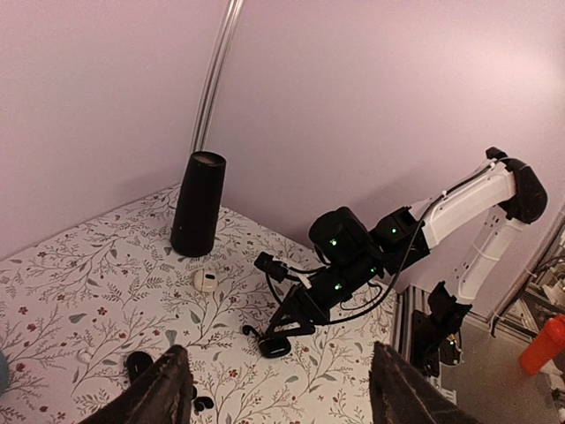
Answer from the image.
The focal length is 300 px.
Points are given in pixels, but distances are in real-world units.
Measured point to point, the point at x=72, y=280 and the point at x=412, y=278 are 82 cm apart.
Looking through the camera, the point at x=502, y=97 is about 53 cm away.
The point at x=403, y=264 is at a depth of 40 cm.
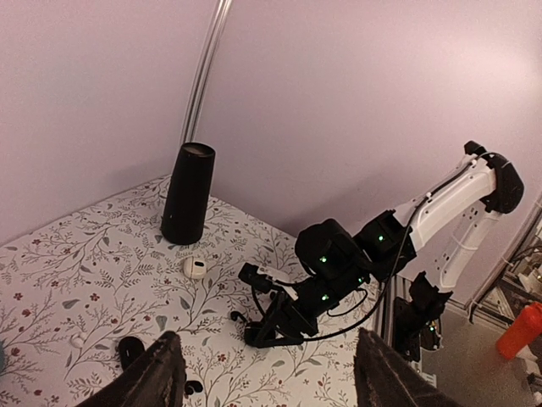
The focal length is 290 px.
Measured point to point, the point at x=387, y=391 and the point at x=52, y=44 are 60 cm apart.
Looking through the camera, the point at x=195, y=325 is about 44 cm away.
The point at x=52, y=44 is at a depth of 36 cm.
